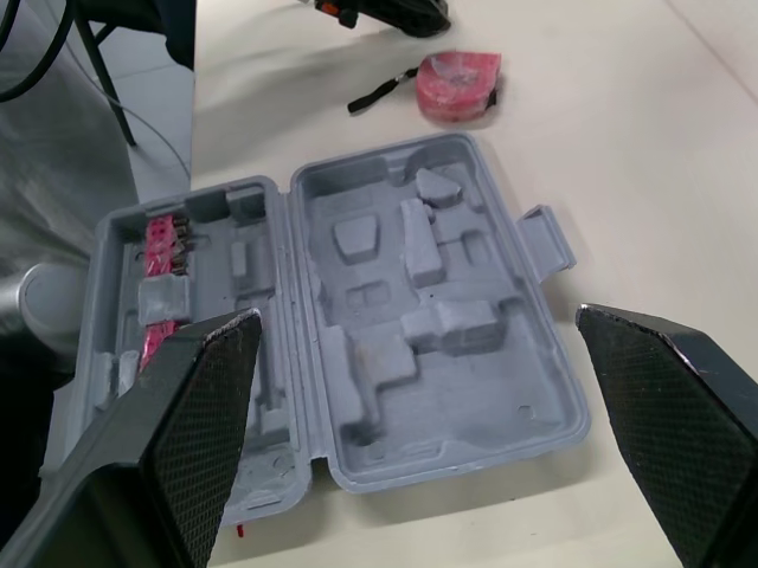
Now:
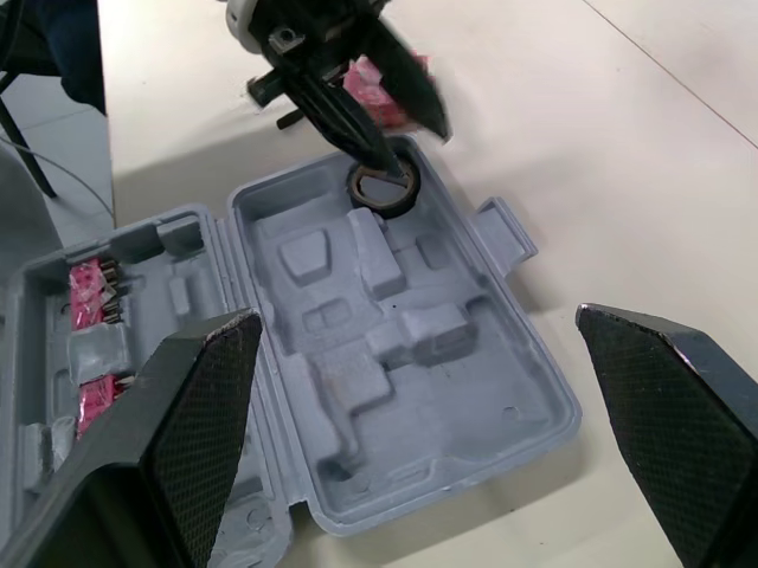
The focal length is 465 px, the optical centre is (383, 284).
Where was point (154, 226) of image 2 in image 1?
[224, 192]
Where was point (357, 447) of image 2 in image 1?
[378, 419]
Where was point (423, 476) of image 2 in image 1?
[434, 454]
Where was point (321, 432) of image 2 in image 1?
[348, 400]
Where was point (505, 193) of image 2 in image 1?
[556, 200]
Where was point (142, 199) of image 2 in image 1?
[216, 164]
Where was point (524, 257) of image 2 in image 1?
[562, 266]
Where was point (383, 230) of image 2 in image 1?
[431, 222]
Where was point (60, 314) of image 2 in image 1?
[135, 260]
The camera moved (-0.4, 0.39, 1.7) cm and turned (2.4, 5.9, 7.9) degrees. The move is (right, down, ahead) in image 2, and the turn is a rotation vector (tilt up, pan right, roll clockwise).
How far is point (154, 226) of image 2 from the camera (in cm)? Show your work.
Match in image 1: (224, 192)
Lens distortion: small
Without the rotation = (224, 192) rotated by (-2.4, -5.9, -7.9) degrees = (159, 235)
Disparity in y = 235 − 226 = 9 px, too small to triangulate
Depth by eye ≈ 26.6 cm
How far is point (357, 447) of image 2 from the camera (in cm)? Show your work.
Match in image 1: (378, 419)
Lens distortion: small
Without the rotation = (378, 419) rotated by (-2.4, -5.9, -7.9) degrees = (350, 444)
Disparity in x = 350 − 357 = -7 px, too small to triangulate
Depth by eye ≈ 21.5 cm
